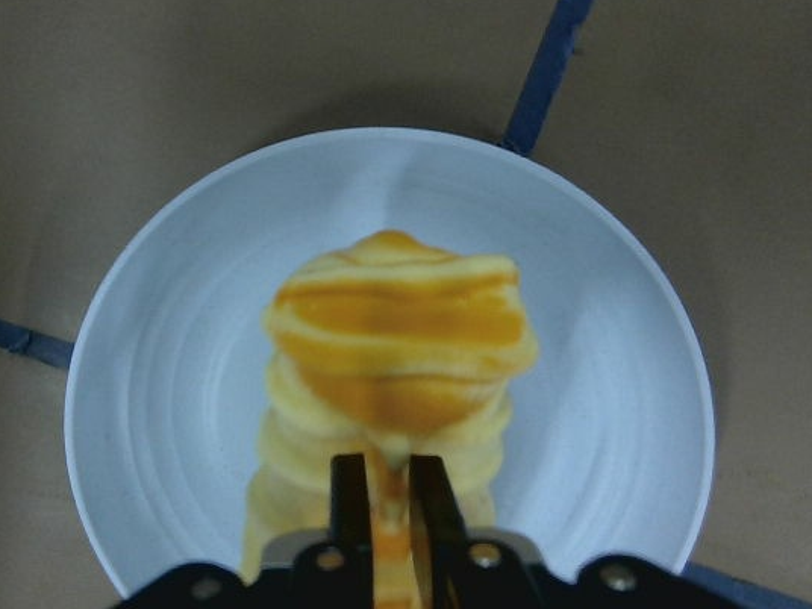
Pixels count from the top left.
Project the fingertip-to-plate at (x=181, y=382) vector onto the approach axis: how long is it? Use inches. 3.1
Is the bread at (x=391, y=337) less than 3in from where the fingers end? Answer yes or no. Yes.
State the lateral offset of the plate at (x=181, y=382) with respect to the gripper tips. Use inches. left: 2.5
